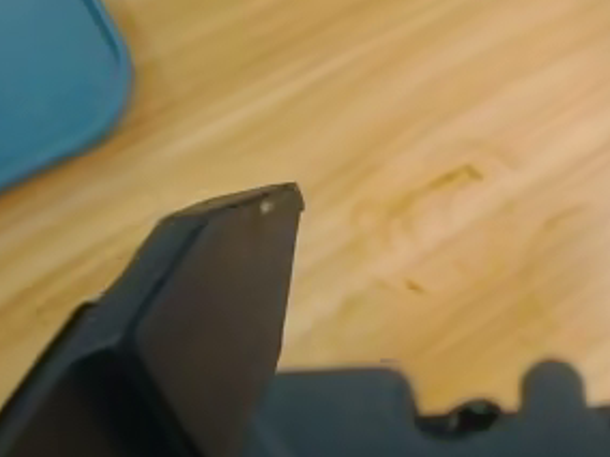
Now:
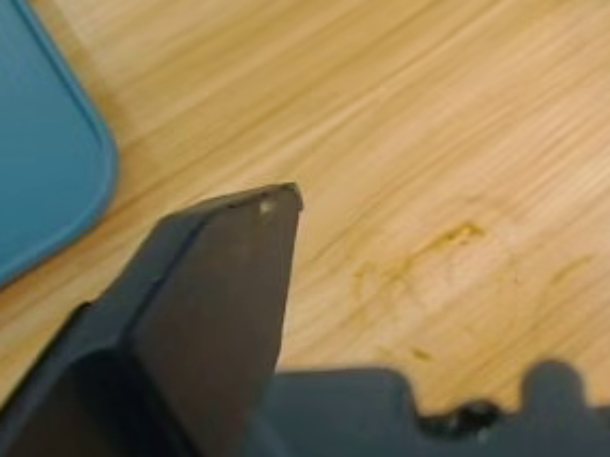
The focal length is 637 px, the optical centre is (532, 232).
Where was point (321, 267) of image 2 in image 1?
[321, 198]
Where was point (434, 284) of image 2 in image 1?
[432, 221]
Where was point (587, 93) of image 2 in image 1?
[590, 53]
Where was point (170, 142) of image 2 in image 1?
[185, 65]
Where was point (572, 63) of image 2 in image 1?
[578, 23]
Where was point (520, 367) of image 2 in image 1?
[509, 307]
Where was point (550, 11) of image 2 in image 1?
out of view
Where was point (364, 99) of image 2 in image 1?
[375, 41]
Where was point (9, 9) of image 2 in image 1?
out of view
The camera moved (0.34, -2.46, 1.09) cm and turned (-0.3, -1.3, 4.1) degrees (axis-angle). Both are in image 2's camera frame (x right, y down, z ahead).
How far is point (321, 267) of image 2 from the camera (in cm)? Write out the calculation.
In image 1: (321, 198)
Lens distortion: small
Without the rotation = (321, 198) rotated by (0.3, 1.3, -4.1) degrees = (335, 209)
Parallax in y = 209 − 267 = -58 px
Pixels from centre = 209 − 232 = -23 px
Depth = (focal length × move down − pixels from centre × move ahead) ÷ parallax = (637 × (-2.46) − (-23) × 1.09) ÷ (-58) = (-1567.02 − (-25.07)) ÷ (-58) = -1541.95 ÷ (-58) = 26.6 cm
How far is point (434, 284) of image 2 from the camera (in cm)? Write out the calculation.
In image 1: (432, 221)
Lens distortion: small
Without the rotation = (432, 221) rotated by (0.3, 1.3, -4.1) degrees = (446, 224)
Parallax in y = 224 − 284 = -60 px
Pixels from centre = 224 − 232 = -8 px
Depth = (focal length × move down − pixels from centre × move ahead) ÷ parallax = (637 × (-2.46) − (-8) × 1.09) ÷ (-60) = (-1567.02 − (-8.72)) ÷ (-60) = -1558.3 ÷ (-60) = 26.0 cm
